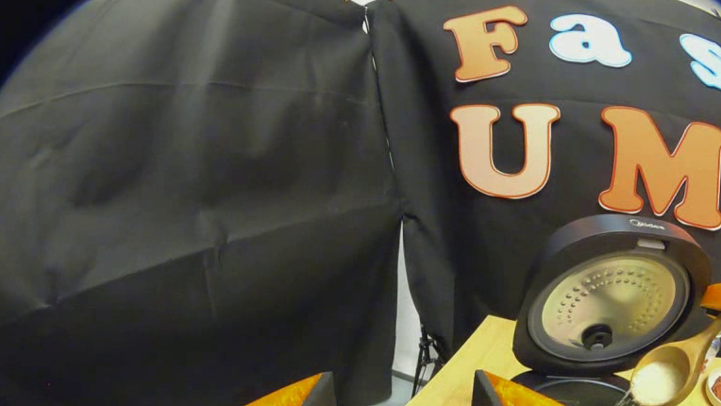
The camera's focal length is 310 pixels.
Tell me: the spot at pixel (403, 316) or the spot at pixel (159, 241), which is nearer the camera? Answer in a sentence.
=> Depth-wise, of the spot at pixel (403, 316) and the spot at pixel (159, 241), the nearer is the spot at pixel (159, 241).
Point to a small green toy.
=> The camera can't see the small green toy from here.
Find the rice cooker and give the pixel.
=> (596, 385)
